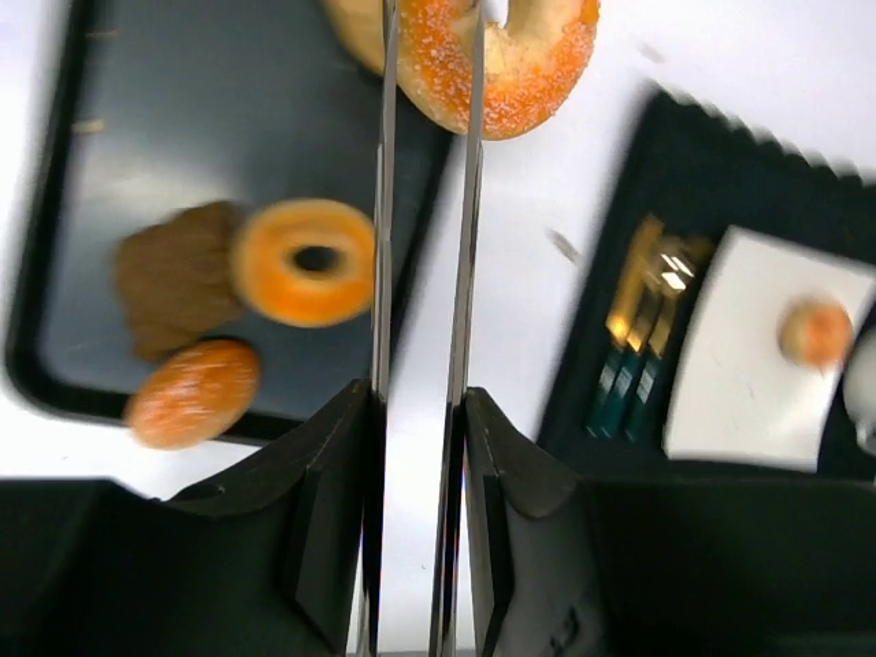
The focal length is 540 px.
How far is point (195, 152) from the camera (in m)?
0.337
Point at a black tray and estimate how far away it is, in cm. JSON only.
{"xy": [223, 99], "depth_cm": 33.5}
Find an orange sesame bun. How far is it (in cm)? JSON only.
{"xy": [539, 54], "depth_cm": 19.7}
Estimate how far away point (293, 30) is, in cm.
33.7
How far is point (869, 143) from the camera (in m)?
0.519
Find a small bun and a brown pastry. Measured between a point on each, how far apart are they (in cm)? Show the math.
Small bun: at (816, 334), depth: about 49.5 cm
Brown pastry: at (174, 290), depth: about 30.7 cm
Offset in the image plane: about 50.4 cm
Depth offset = 49.5 - 30.7 = 18.8 cm
Total distance = sqrt(offset in the image plane^2 + depth offset^2) = sqrt(50.4^2 + 18.8^2) = 53.8 cm
